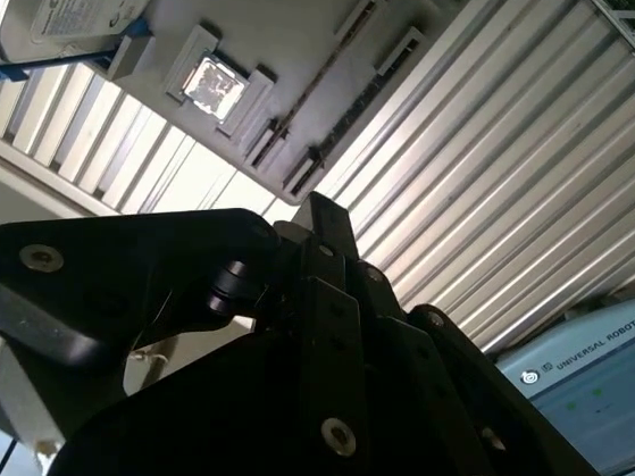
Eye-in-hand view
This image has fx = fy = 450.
Out of the spot at pixel x=553, y=309 and the spot at pixel x=81, y=311, the one further from the camera is the spot at pixel x=553, y=309.
The distance between the lens and the spot at pixel x=356, y=230 is 38.5 centimetres.
The Euclidean distance from the spot at pixel x=277, y=174 to the spot at pixel x=163, y=115 measures 9.7 centimetres.
The distance between the lens and the spot at pixel x=33, y=76 is 32.6 centimetres.
From the viewpoint of this photo, the spot at pixel x=163, y=115 is 33.1 centimetres away.
